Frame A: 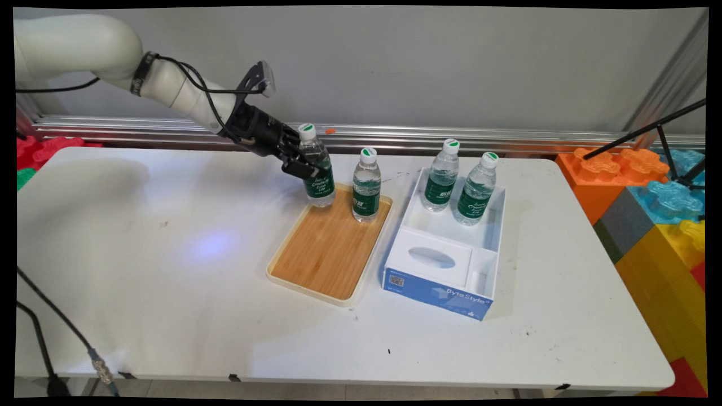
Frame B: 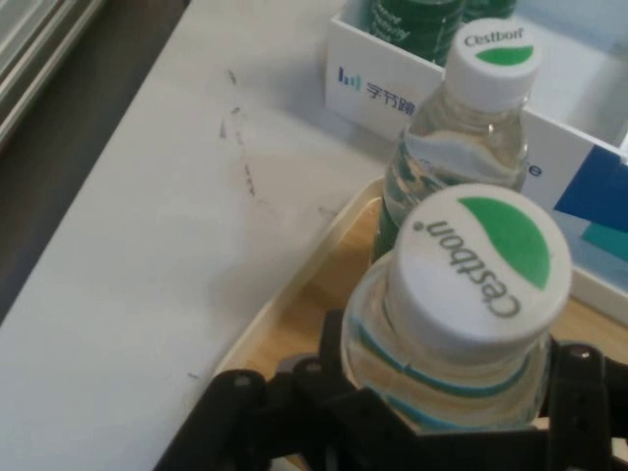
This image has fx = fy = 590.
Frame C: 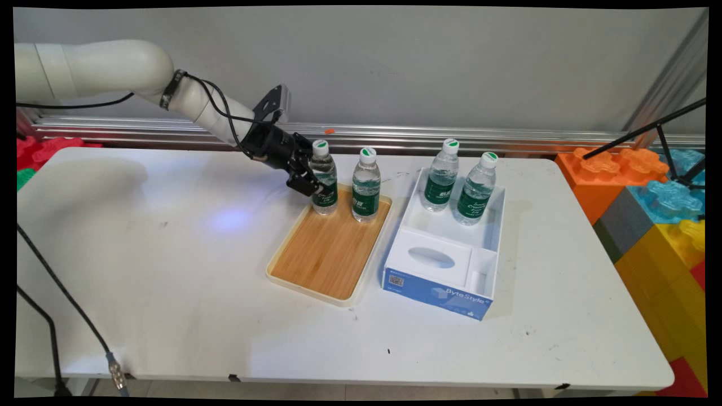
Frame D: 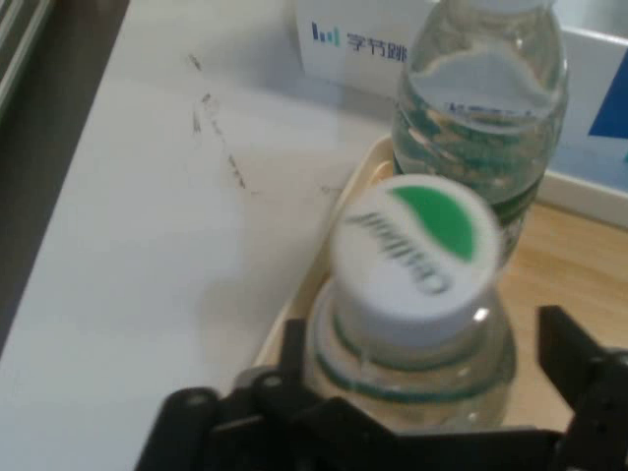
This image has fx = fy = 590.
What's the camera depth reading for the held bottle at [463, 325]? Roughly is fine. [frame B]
The depth is 0.11 m.
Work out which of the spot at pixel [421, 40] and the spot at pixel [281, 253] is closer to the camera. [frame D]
The spot at pixel [421, 40], by the look of it.
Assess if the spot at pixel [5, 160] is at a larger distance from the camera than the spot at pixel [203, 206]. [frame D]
yep
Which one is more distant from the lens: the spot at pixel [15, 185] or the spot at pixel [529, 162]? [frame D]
The farther one is the spot at pixel [15, 185].
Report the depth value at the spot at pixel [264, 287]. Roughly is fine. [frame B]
Approximately 0.37 m.
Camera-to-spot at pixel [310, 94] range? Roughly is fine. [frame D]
It's 0.39 m away.
